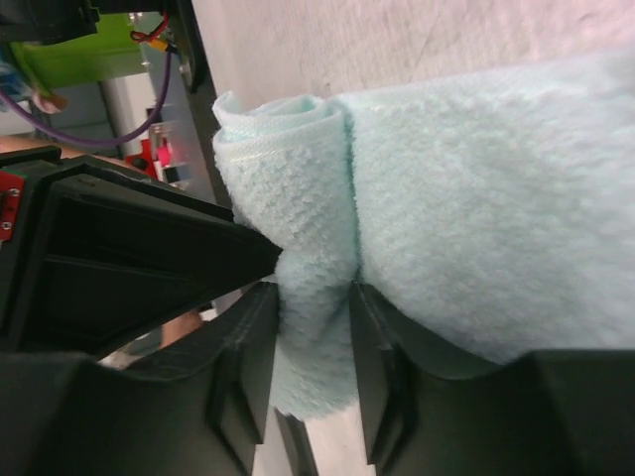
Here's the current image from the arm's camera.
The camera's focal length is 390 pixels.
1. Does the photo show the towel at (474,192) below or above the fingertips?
Above
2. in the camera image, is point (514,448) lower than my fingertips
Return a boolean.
True
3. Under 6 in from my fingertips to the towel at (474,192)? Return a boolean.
True
